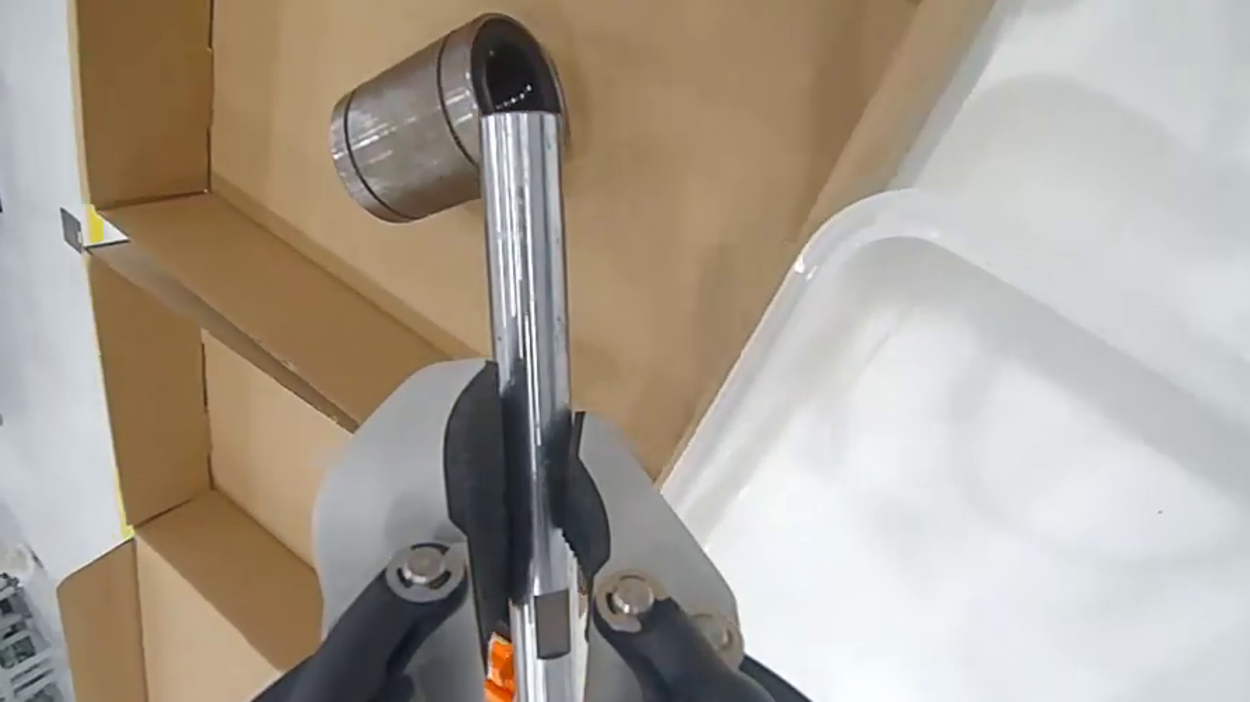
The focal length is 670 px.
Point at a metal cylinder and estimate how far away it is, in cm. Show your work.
Position in the image: (410, 127)
Endpoints: (345, 184), (548, 64)
Size in pixels = √((548 − 345)² + (184 − 64)²) = 236 px
Actual size ≈ 8.2 cm
Depth = focal length × actual size ÷ size in pixels = 670 × 8.2 ÷ 236 = 23.3 cm
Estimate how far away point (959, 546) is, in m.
0.217
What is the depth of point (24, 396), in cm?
281.8
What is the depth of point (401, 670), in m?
0.081
